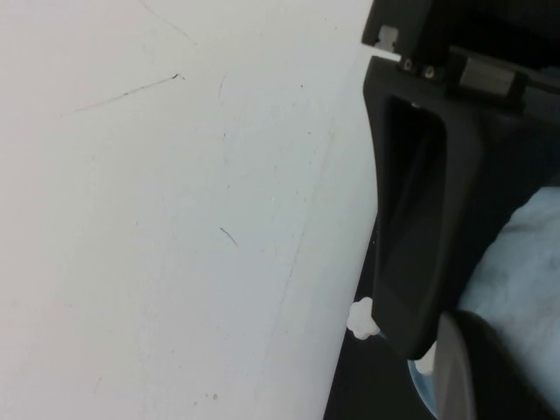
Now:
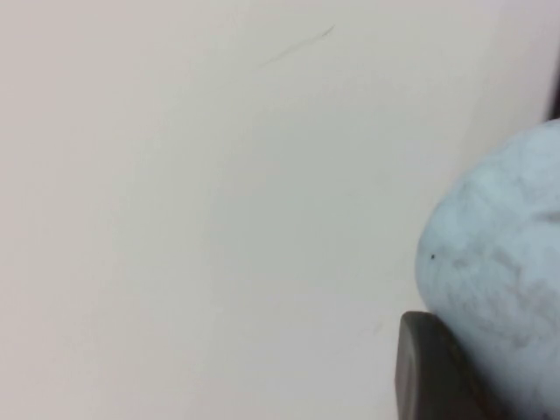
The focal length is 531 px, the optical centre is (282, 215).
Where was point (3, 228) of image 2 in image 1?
out of view
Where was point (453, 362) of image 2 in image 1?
on the gripper
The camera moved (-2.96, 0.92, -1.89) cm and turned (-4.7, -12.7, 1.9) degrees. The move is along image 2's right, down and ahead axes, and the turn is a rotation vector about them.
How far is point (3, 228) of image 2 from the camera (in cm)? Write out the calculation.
In image 1: out of view, so can't triangulate
Depth by eye ≈ 26.0 cm
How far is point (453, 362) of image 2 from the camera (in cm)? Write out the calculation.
In image 1: it moves with the camera, so can't triangulate
Depth by eye ≈ 8.9 cm
